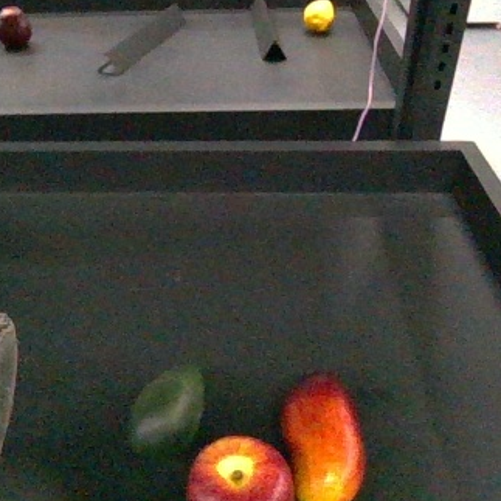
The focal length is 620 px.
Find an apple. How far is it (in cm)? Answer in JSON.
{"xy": [241, 486], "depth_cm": 44.2}
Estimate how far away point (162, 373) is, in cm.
59.0
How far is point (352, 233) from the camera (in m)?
0.79
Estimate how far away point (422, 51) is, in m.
0.80
